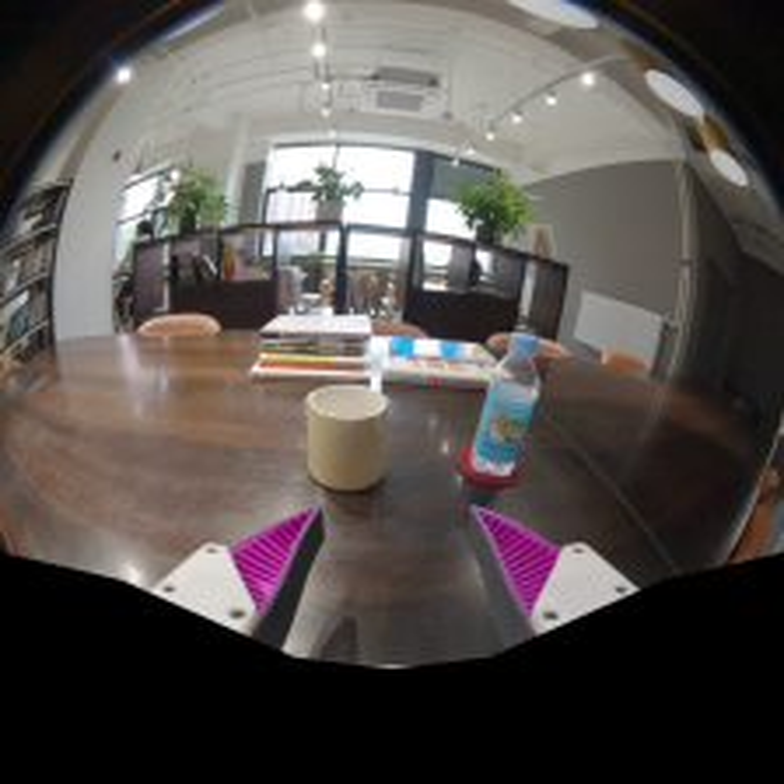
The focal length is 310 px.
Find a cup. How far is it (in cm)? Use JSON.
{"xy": [348, 428], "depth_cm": 28.4}
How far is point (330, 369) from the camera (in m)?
0.59
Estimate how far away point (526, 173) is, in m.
4.46
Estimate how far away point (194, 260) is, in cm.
146.6
